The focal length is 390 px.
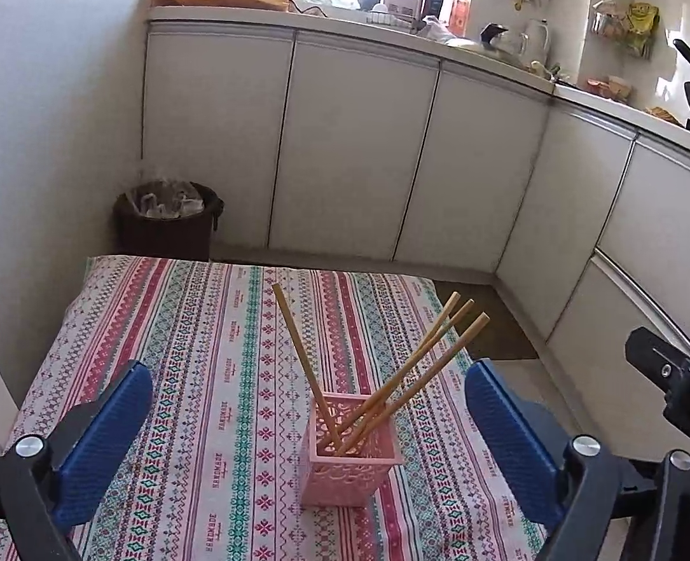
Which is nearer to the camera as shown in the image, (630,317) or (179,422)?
(179,422)

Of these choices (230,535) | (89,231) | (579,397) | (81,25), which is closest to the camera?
(230,535)

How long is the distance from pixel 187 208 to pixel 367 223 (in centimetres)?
52.5

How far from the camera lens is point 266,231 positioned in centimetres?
113.4

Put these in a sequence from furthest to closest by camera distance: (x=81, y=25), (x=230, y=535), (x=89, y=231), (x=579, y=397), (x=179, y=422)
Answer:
(x=579, y=397)
(x=89, y=231)
(x=81, y=25)
(x=179, y=422)
(x=230, y=535)

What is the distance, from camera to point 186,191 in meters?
0.952

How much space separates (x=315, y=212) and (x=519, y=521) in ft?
3.117

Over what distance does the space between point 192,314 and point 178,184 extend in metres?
0.578

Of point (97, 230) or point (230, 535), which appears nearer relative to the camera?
point (230, 535)

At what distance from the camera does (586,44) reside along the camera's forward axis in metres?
1.084

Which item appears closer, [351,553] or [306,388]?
[351,553]

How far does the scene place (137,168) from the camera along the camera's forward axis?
94.6cm

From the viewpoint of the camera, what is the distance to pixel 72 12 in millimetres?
412

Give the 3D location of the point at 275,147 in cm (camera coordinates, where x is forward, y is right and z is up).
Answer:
(99.6, -18.5, 35.7)

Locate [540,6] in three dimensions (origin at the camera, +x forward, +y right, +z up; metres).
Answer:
(1.227, 0.883, 1.157)

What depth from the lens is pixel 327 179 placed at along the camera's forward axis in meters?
1.068

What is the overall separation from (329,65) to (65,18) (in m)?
0.654

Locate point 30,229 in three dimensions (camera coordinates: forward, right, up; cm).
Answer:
(46.5, -49.1, 7.2)

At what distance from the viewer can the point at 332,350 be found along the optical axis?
53.0 centimetres

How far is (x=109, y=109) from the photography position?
683 millimetres

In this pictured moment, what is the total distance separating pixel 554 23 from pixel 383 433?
1.742 m

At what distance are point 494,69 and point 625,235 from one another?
57.0 cm

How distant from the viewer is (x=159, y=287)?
548 millimetres
